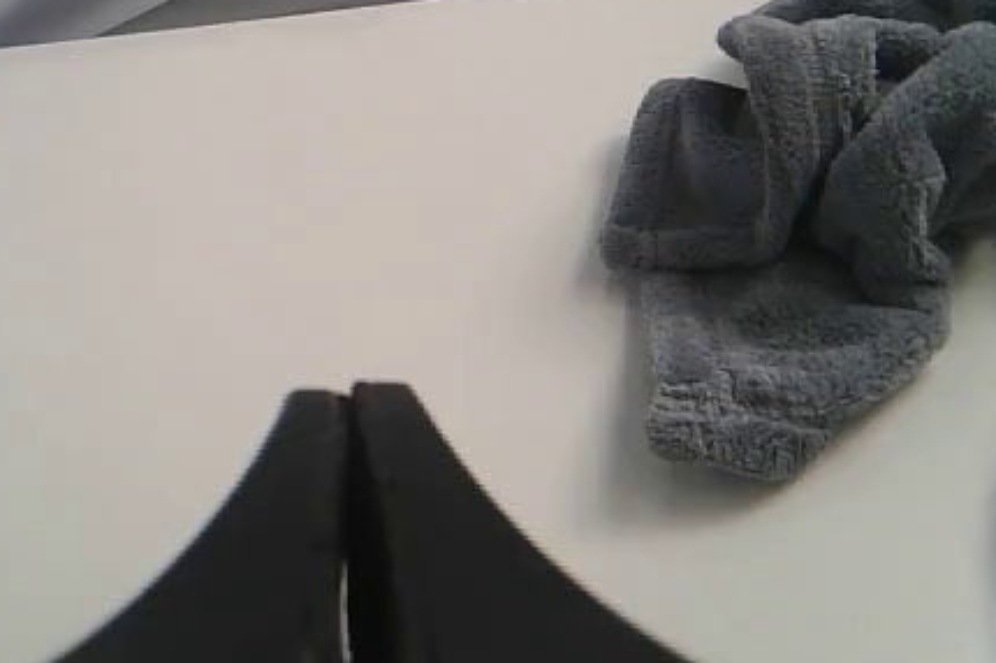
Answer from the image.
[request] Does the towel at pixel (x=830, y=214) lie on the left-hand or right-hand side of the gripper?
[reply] Right
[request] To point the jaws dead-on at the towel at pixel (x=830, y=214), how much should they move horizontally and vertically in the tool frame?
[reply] Right: 17.3cm / down: 7.3cm
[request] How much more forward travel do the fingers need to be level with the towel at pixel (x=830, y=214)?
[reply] 28.1cm
